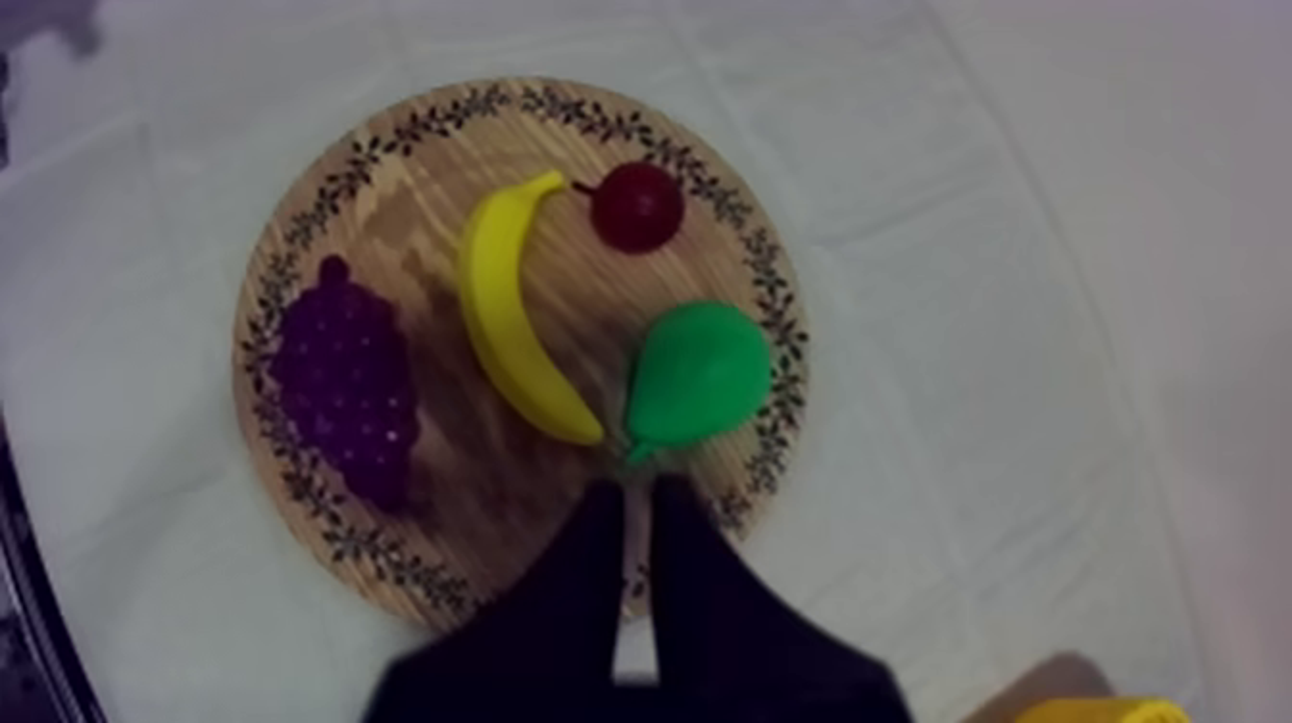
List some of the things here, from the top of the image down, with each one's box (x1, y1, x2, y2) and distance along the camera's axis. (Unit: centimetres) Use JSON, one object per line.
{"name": "round wooden plate", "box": [235, 79, 808, 631], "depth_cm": 37.7}
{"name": "red toy cherry", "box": [575, 162, 684, 254], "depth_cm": 36.6}
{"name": "yellow toy banana", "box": [460, 171, 604, 444], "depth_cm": 34.5}
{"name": "purple toy grapes", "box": [269, 256, 419, 511], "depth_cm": 31.0}
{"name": "green toy pear", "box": [627, 302, 771, 463], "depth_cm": 34.4}

